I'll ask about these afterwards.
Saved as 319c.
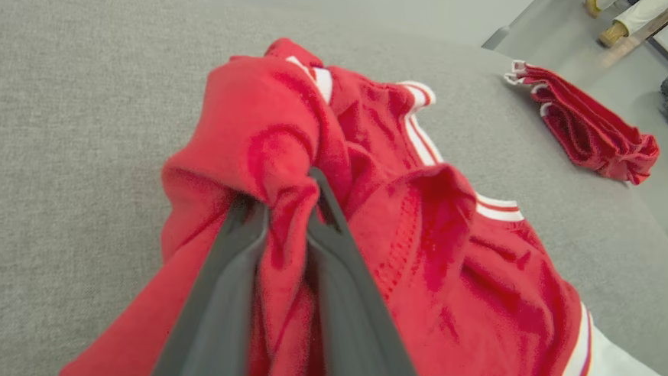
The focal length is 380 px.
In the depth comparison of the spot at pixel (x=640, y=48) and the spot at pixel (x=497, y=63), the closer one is the spot at pixel (x=497, y=63).
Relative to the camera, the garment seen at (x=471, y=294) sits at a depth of 24.6 centimetres.
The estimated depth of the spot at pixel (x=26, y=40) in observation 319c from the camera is 18.2 centimetres.
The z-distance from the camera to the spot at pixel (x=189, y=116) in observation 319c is 20.9 centimetres.
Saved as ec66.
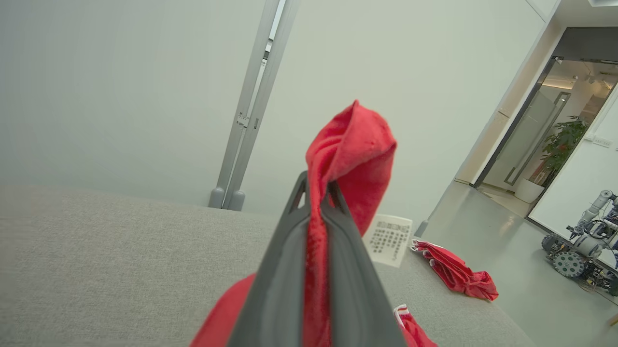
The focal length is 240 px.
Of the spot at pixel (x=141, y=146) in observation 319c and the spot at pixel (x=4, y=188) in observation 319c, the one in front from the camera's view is the spot at pixel (x=4, y=188) in observation 319c.
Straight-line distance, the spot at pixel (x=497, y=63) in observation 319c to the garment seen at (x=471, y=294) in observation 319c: 37.3 centimetres.
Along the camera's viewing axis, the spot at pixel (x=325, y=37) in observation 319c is 34.5 centimetres out.
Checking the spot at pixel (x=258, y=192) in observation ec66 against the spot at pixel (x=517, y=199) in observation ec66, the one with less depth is the spot at pixel (x=258, y=192) in observation ec66.
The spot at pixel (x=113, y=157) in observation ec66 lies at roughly 63.9 centimetres from the camera.
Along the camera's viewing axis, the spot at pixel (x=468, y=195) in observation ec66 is 359.0 centimetres out.
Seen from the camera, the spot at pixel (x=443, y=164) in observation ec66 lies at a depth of 106.5 centimetres.
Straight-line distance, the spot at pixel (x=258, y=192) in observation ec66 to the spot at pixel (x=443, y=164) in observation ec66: 83.4 centimetres.
